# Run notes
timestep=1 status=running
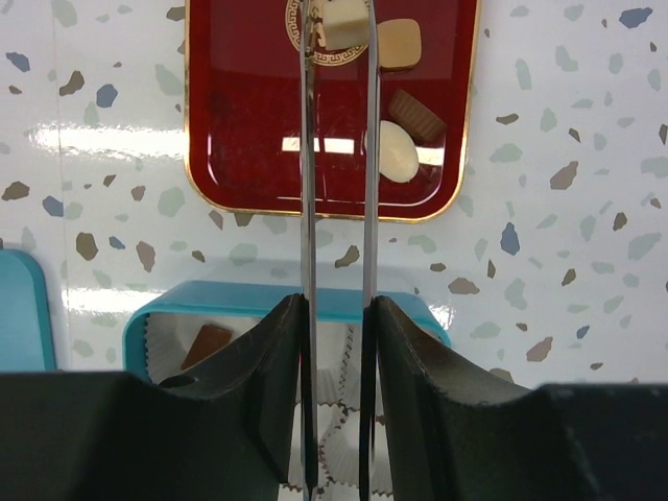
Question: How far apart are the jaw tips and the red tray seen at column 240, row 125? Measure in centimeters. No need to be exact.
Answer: around 16 centimetres

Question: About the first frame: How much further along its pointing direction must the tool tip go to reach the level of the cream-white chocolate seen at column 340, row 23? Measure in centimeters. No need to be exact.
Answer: around 17 centimetres

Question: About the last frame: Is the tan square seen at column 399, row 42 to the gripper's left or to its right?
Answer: right

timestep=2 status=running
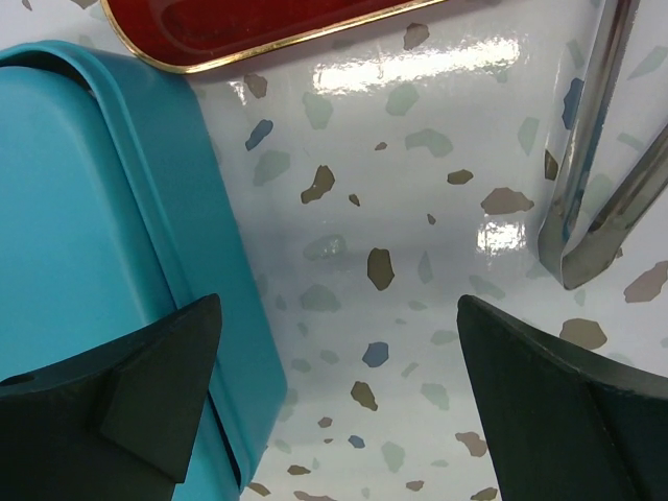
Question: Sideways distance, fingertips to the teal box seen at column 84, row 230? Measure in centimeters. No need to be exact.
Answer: 8 centimetres left

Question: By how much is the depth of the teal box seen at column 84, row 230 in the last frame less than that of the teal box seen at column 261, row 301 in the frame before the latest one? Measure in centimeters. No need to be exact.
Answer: 11 centimetres

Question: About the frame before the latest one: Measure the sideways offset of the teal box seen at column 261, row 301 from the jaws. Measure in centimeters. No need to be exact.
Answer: 5 centimetres left

